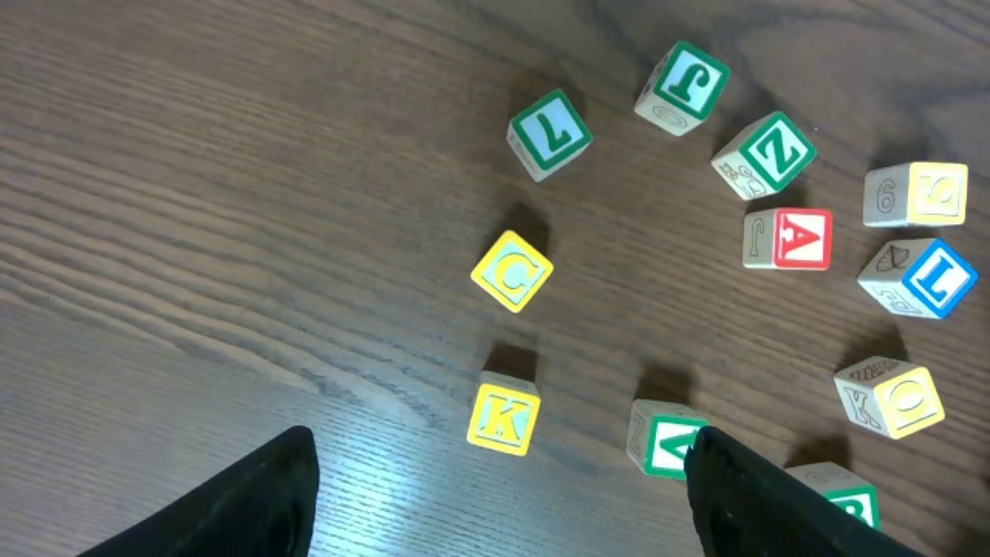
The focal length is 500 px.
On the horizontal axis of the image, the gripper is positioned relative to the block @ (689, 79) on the left.
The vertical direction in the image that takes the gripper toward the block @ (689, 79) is up.
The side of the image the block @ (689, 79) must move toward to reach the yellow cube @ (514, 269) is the left.
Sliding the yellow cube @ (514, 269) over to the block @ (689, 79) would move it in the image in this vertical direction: up.
